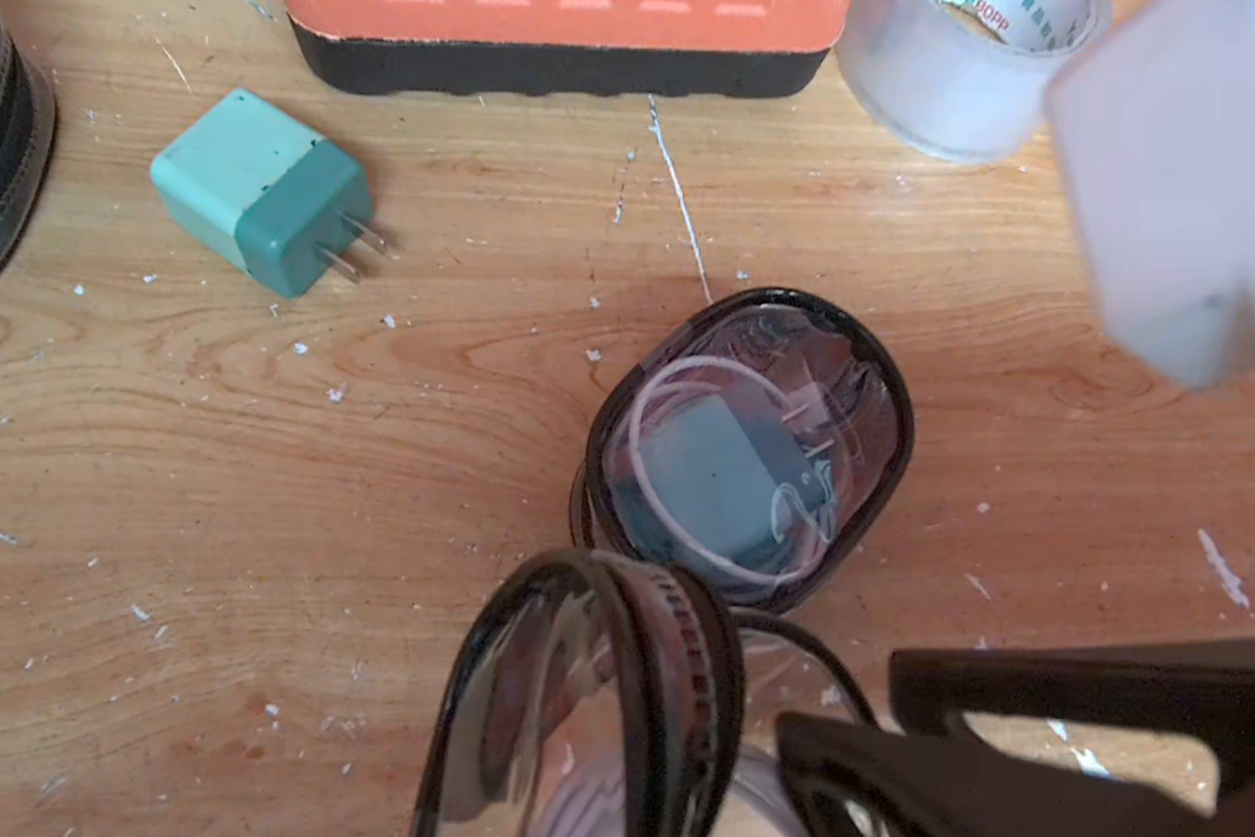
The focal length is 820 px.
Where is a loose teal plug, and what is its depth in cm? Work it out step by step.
Pixel: (257, 187)
Endpoints: (218, 253), (308, 126)
Apparent span = sqrt((308 - 218)^2 + (253 - 126)^2) = 156 px
True span: about 4.4 cm
Distance from the camera = focal length * true span / apparent span = 820 * 4.4 / 156 = 23.1 cm
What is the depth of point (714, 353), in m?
0.236
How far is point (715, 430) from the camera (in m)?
0.228
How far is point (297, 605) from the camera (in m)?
0.221
